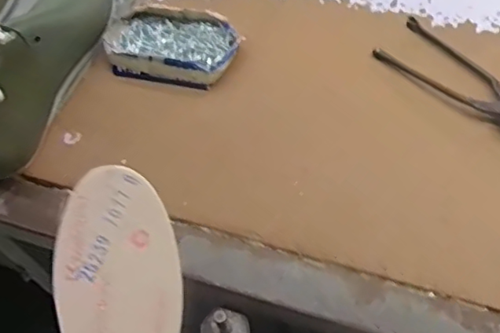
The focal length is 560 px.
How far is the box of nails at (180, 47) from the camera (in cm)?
56.4
